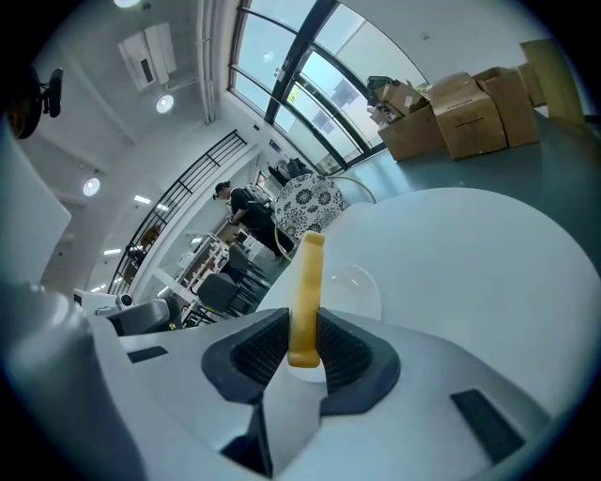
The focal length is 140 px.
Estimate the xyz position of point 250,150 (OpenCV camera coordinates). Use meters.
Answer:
(-1.743, -2.997, 4.198)

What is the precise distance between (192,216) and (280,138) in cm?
345.8

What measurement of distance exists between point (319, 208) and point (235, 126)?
5.38m

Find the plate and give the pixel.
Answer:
[355, 287]

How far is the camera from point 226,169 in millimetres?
3913

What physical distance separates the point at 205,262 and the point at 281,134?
448.5 cm

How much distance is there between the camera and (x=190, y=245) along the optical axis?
484.6 cm

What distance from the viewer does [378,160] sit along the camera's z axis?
2.29 meters

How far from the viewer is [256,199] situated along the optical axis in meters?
2.03

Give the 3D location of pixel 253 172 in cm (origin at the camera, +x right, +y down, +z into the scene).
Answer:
(-207.7, -285.6, 555.5)

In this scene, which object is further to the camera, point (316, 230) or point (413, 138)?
point (413, 138)

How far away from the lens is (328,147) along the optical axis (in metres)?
3.15

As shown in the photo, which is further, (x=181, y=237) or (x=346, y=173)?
(x=181, y=237)

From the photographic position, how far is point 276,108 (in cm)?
293.3

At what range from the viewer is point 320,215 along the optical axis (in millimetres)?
819

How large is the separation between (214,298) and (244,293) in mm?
854

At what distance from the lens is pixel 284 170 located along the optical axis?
383.9cm

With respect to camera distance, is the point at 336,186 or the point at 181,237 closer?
the point at 336,186

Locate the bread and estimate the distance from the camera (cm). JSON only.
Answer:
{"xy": [305, 292], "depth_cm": 10.6}
